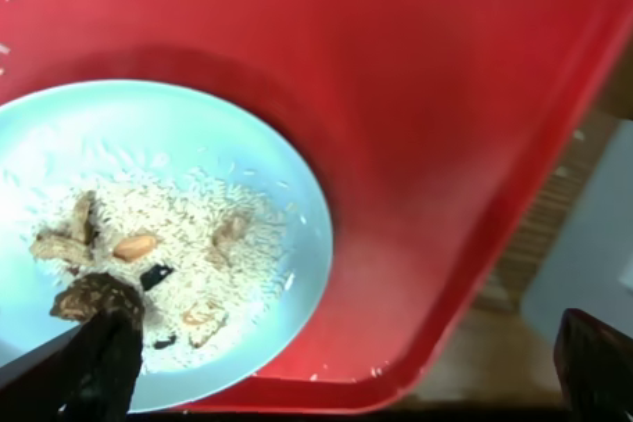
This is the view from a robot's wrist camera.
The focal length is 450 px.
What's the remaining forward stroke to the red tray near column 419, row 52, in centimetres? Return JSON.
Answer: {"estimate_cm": 16.5}
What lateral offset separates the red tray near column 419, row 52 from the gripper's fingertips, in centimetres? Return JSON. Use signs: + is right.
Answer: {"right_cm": 3.8}
